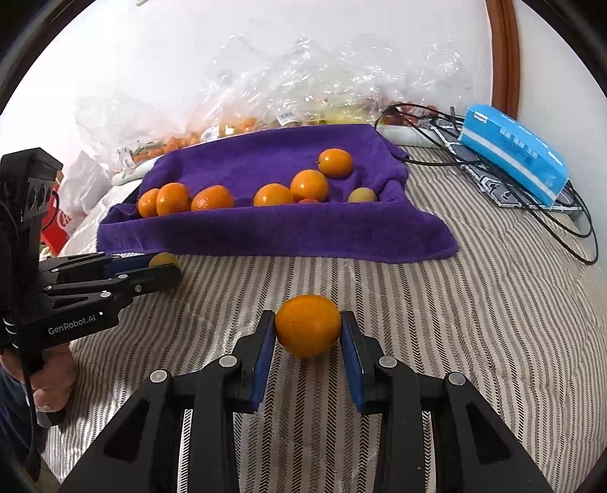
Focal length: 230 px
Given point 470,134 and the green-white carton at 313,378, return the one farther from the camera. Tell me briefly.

I can't find the green-white carton in this picture.

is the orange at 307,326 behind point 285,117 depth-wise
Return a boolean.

False

